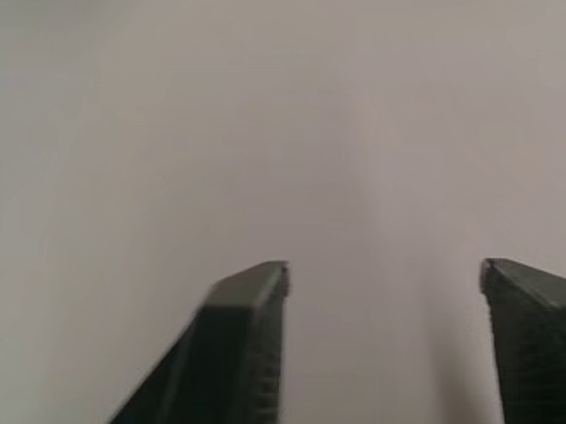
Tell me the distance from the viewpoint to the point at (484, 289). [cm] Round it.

9

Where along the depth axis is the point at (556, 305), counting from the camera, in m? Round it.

0.07

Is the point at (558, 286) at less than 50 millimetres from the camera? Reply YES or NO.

NO.

